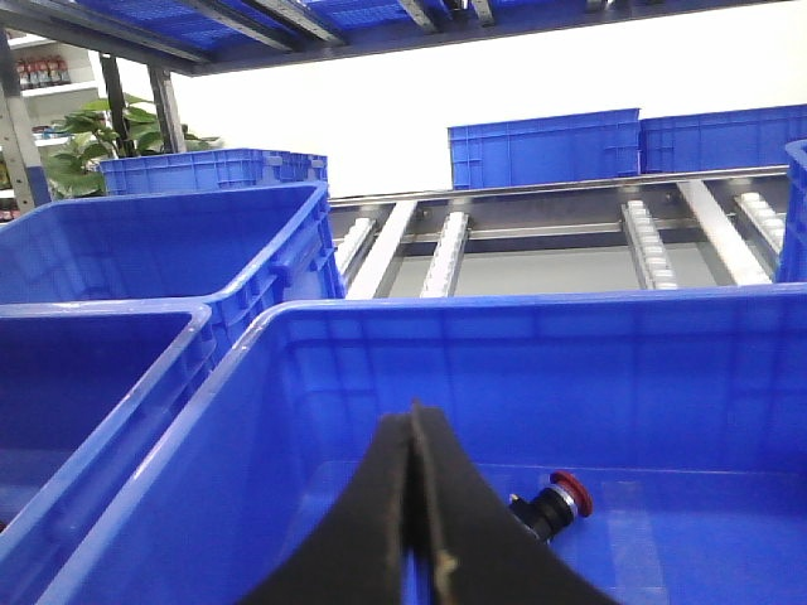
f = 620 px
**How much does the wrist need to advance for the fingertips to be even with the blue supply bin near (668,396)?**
Approximately 313mm

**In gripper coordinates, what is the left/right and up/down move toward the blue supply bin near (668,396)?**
196mm to the right, then 169mm down

